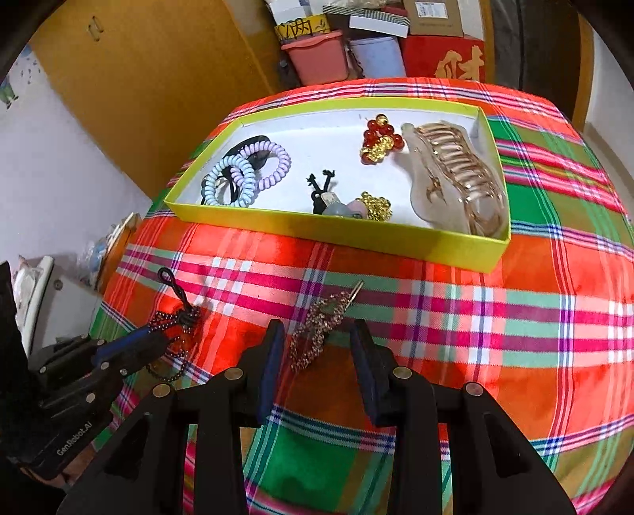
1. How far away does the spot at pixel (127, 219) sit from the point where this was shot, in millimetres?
706 mm
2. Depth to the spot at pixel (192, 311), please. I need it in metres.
0.145 m
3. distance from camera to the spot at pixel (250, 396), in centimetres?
7.0 cm
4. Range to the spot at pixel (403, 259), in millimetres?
137 mm
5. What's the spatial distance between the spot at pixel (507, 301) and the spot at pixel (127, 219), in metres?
1.033 m
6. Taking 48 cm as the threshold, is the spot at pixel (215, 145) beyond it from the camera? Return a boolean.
false
